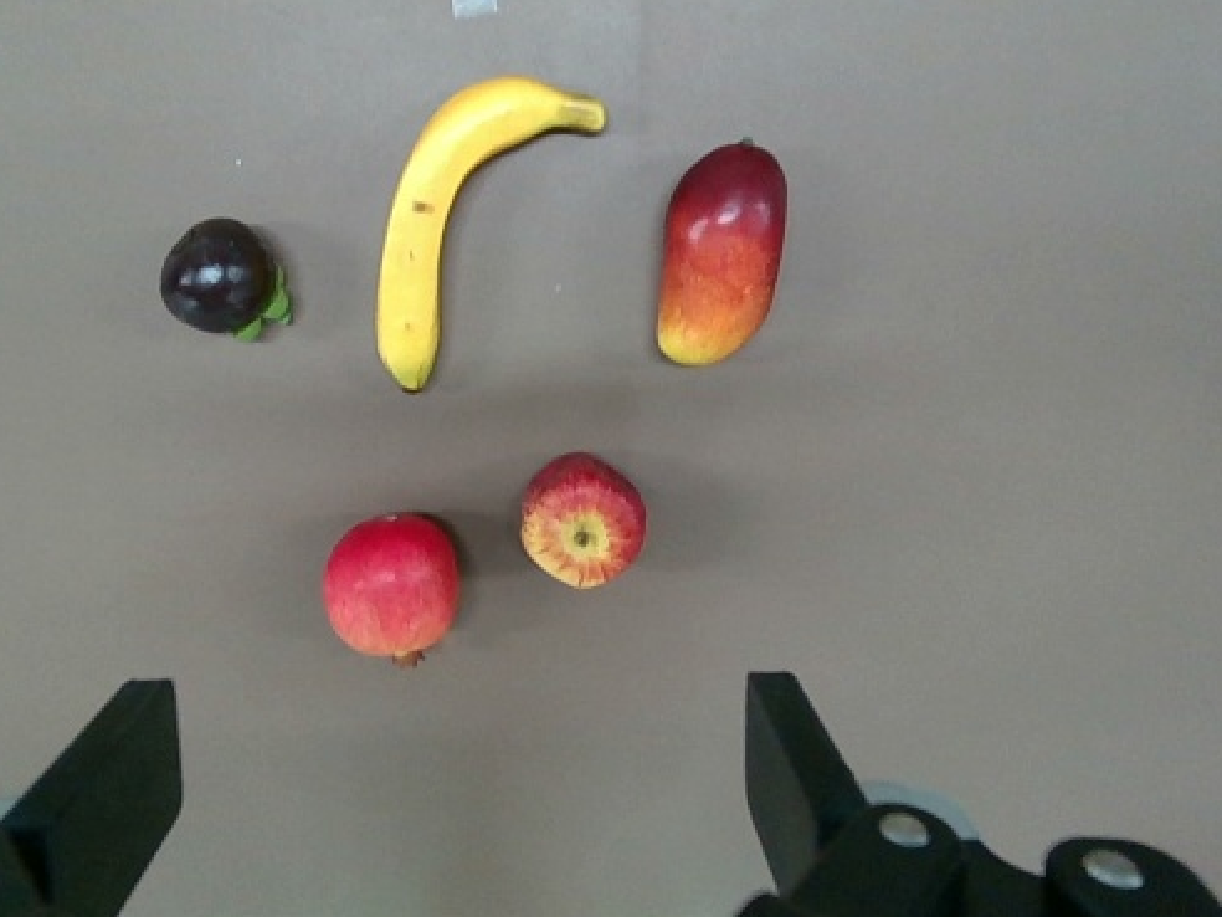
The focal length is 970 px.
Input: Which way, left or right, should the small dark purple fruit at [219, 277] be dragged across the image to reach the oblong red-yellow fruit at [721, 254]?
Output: Right.
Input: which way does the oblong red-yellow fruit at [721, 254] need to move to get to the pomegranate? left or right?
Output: Left.
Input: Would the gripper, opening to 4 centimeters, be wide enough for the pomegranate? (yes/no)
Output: No.
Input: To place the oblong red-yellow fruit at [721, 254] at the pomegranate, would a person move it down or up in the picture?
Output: Down.
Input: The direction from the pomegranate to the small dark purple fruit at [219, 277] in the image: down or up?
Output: Up.
